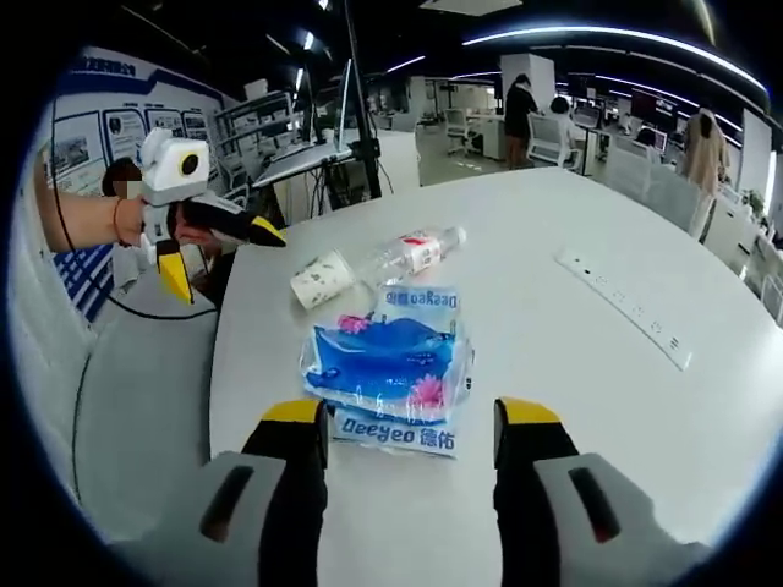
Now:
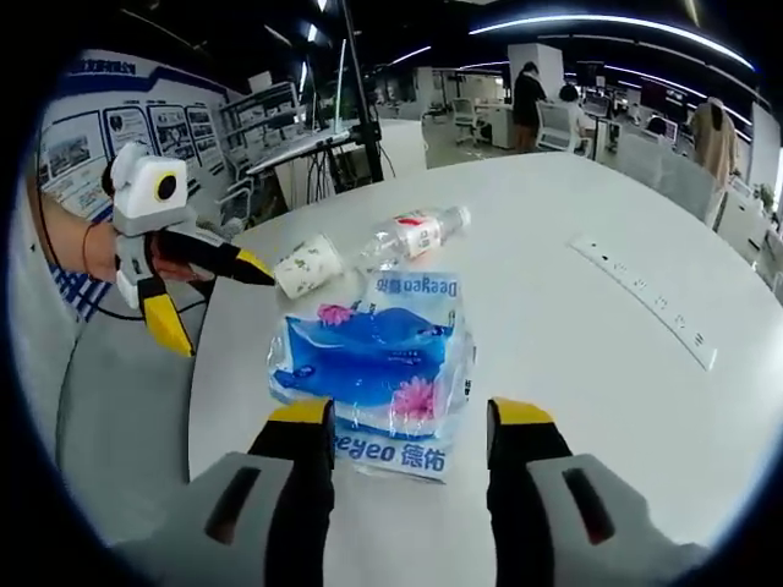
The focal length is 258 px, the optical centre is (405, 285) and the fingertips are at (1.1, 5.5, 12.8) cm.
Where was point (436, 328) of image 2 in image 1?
[441, 335]
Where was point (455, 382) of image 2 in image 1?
[460, 379]
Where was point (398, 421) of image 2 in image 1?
[415, 410]
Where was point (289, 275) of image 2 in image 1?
[305, 288]
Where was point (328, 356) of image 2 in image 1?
[352, 359]
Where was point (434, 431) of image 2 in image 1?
[445, 417]
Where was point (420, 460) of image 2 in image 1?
[435, 441]
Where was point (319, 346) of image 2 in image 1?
[347, 351]
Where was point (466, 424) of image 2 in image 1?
[469, 413]
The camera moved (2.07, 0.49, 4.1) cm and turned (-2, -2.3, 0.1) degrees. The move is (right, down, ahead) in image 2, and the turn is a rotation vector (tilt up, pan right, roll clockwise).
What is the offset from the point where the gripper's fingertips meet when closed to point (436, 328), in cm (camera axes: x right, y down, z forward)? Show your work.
Same point in image 1: (441, 335)
Lens distortion: small
Without the rotation = (441, 335) rotated by (2, 2.3, -0.1) degrees = (451, 326)
Disparity in x = 451 - 436 = 15 px
Pixels from centre = 451 - 405 = 46 px
Depth = (focal length * move right - pixels from centre * move ahead) / disparity = (258 * 2.07 - 46 * 4.1) / 15 = (534.06 - 188.6) / 15 = 345.46 / 15 = 23.0 cm
Right of the camera = (x - centre x) * depth / focal length = (436 - 405) * 23.0 / 258 = 2.8 cm
Down from the camera = (y - centre y) * depth / focal length = (328 - 285) * 23.0 / 258 = 3.8 cm
From the fingertips = (right, down, depth) - fingertips = (2.8, 3.8, 23.0) - (1.1, 5.5, 12.8) = (1.7, -1.7, 10.2) cm
Between the fingers? no
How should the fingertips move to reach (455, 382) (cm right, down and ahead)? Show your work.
Same point in image 1: (460, 379)
Lens distortion: too large to triangulate
Depth: about 17.3 cm
Right of the camera: about 3.5 cm
Down from the camera: about 7.0 cm
From the fingertips = (right, down, depth) - fingertips = (3.5, 7.0, 17.3) - (1.1, 5.5, 12.8) = (2.4, 1.5, 4.5) cm
Between the fingers? no
